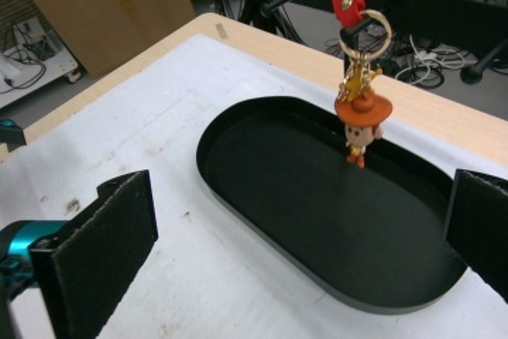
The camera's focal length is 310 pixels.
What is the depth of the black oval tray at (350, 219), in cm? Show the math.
Actual span ≈ 29.5 cm
Opposite edges: (206, 129), (460, 275)
Span in the image = sqrt((460 - 206)^2 + (275 - 129)^2) = 293 px
Distance = focal length * actual span / span in the image = 310 * 29.5 / 293 = 31.2 cm
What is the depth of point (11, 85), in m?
1.689
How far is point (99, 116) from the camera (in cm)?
47.7
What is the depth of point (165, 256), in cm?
31.3
